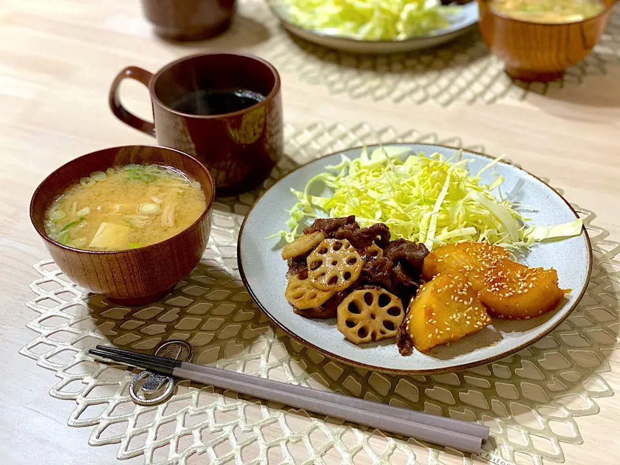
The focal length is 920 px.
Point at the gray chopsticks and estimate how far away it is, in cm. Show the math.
Pixel: (318, 400)
Edge pixels: (95, 349), (482, 439)
Apparent size = √((482 − 95)² + (439 − 349)²) = 397 px
Real size ≈ 22.0 cm
Distance from the camera = focal length × real size ÷ apparent size = 920 × 22.0 ÷ 397 = 51.0 cm
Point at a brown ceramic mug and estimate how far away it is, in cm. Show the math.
Pixel: (210, 133)
Edge pixels: (121, 71), (282, 150)
Apparent size = √((282 − 121)² + (150 − 71)²) = 179 px
Real size ≈ 12.9 cm
Distance from the camera = focal length × real size ÷ apparent size = 920 × 12.9 ÷ 179 = 66.3 cm
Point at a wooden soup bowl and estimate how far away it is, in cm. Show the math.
Pixel: (132, 263)
Edge pixels: (37, 188), (196, 264)
Apparent size = √((196 − 37)² + (264 − 188)²) = 176 px
Real size ≈ 10.6 cm
Distance from the camera = focal length × real size ÷ apparent size = 920 × 10.6 ÷ 176 = 55.4 cm
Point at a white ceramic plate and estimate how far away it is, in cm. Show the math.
Pixel: (385, 353)
Edge pixels: (240, 270), (589, 276)
Apparent size = √((589 − 240)² + (276 − 270)²) = 349 px
Real size ≈ 21.1 cm
Distance from the camera = focal length × real size ÷ apparent size = 920 × 21.1 ÷ 349 = 55.6 cm
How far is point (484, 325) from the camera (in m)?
0.522
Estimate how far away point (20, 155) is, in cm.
73.2
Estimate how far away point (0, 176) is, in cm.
70.9
